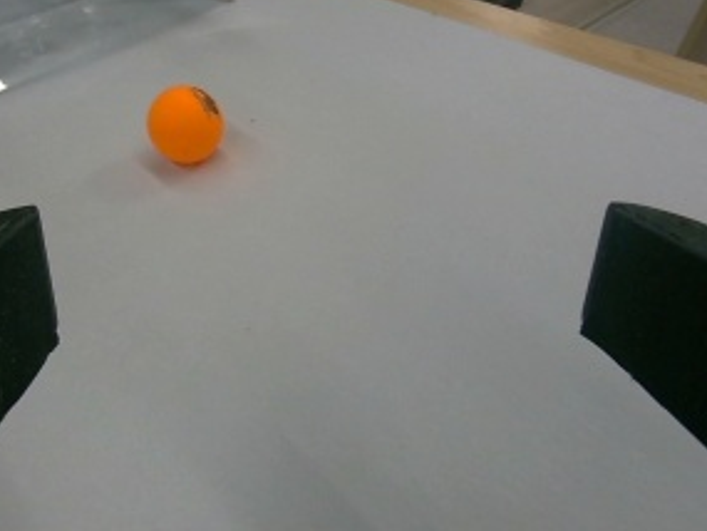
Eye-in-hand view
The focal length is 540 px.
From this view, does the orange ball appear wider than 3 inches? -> no
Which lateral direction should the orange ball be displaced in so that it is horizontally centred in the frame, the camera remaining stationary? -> right
